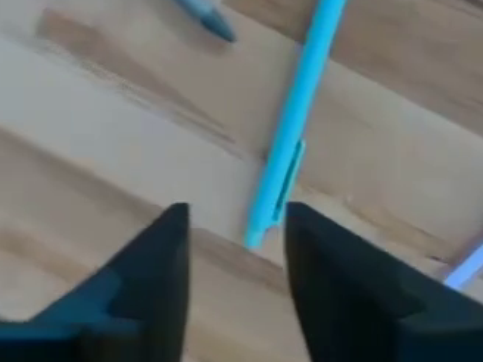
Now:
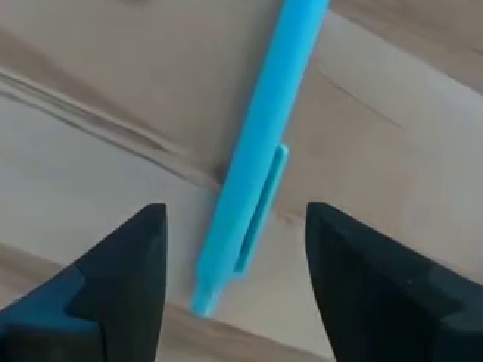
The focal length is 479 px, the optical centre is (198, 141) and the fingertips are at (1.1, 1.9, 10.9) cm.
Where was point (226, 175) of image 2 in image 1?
[267, 158]
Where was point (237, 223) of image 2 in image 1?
[272, 189]
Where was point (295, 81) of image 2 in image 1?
[307, 102]
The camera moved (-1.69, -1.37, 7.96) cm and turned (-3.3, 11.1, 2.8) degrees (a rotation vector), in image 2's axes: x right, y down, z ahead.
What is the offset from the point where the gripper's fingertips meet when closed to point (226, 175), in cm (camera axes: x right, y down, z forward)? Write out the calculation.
In image 1: (267, 158)
Lens distortion: small
Without the rotation = (267, 158) rotated by (3.3, -11.1, -2.8) degrees = (174, 129)
Parallax in x = 174 - 226 = -52 px
Pixels from centre = 174 - 198 = -24 px
Depth = (focal length · move right - pixels from centre · move ahead) / parallax = (479 · (-1.69) - (-24) · 7.96) / (-52) = (-809.51 - (-191.04)) / (-52) = -618.47 / (-52) = 11.9 cm
Right of the camera = (x - centre x) · depth / focal length = (226 - 198) · 11.9 / 479 = 0.7 cm
Down from the camera = (y - centre y) · depth / focal length = (175 - 141) · 11.9 / 479 = 0.8 cm
Offset = (right, down, depth) - fingertips = (0.7, 0.8, 11.9) - (1.1, 1.9, 10.9) = (-0.4, -1.1, 1.0) cm
Would the fingertips close on that exact spot? maybe
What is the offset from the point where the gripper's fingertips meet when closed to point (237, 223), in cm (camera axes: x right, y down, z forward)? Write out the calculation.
In image 1: (272, 189)
Lens distortion: small
Without the rotation = (272, 189) rotated by (3.3, -11.1, -2.8) degrees = (180, 159)
Parallax in y = 159 - 223 = -64 px
Pixels from centre = 159 - 141 = 18 px
Depth = (focal length · move down - pixels from centre · move ahead) / parallax = (479 · (-1.37) - 18 · 7.96) / (-64) = (-656.23 - 143.28) / (-64) = -799.51 / (-64) = 12.5 cm
Right of the camera = (x - centre x) · depth / focal length = (237 - 198) · 12.5 / 479 = 1.0 cm
Down from the camera = (y - centre y) · depth / focal length = (223 - 141) · 12.5 / 479 = 2.1 cm
Offset = (right, down, depth) - fingertips = (1.0, 2.1, 12.5) - (1.1, 1.9, 10.9) = (-0.1, 0.2, 1.6) cm
Would the fingertips close on that exact spot? maybe
